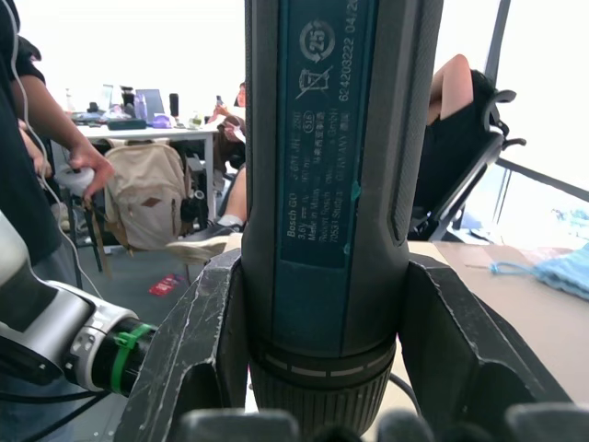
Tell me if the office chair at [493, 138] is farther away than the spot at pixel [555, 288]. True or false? true
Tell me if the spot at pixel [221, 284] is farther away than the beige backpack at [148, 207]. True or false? false
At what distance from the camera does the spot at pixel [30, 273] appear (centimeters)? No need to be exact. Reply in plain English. The camera sees the spot at pixel [30, 273] at a depth of 28 centimeters.
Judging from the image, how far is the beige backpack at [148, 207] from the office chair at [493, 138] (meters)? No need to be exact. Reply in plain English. Between the beige backpack at [148, 207] and the office chair at [493, 138], the distance is 1.14 meters.
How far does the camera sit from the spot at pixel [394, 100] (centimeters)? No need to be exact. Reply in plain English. Relative to the camera, the spot at pixel [394, 100] sits at a depth of 6 centimeters.
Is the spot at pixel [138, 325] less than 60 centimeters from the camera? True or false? true
